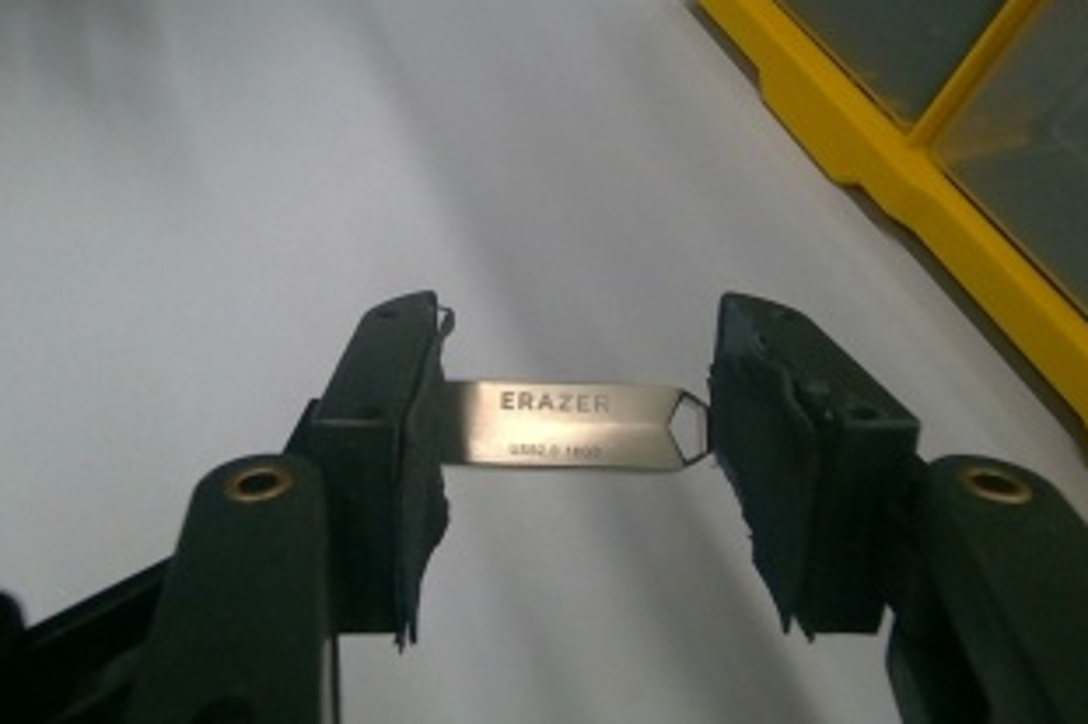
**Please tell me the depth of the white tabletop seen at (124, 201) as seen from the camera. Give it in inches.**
Around 8.5 inches.

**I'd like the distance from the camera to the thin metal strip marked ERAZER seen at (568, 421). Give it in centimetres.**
Close to 8.8 centimetres.

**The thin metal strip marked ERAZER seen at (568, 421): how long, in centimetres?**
I'd guess 3.0 centimetres.

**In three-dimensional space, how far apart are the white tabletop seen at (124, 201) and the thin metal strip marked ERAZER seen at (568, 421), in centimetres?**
17.8 centimetres

